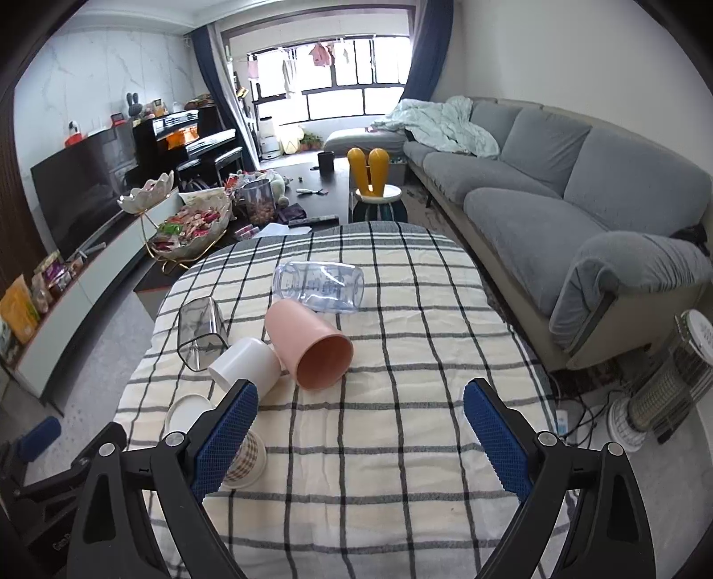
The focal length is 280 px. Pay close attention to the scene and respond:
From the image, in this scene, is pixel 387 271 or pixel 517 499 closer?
pixel 517 499

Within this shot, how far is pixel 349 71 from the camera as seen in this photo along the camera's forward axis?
3.172 m

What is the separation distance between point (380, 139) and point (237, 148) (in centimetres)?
162.7

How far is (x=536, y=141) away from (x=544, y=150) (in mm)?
100

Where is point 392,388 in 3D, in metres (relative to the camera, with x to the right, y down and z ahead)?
(0.035, 0.090, 0.290)

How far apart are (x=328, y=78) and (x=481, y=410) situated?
4.839m

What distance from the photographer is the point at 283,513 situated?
0.622ft

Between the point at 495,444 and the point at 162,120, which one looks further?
the point at 162,120

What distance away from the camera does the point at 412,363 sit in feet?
1.025

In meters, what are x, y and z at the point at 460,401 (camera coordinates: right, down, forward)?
(0.106, 0.102, 0.268)

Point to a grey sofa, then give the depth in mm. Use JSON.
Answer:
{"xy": [557, 200], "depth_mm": 955}

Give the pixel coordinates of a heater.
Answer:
[659, 391]

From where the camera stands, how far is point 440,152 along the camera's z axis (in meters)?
1.461

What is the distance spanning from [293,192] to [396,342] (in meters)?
0.943

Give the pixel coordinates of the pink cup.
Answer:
(311, 347)

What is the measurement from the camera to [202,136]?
2319mm

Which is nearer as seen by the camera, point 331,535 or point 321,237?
point 331,535

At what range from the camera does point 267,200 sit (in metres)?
0.787

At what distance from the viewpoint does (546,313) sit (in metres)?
0.596

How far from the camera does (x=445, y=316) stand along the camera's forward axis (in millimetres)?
362
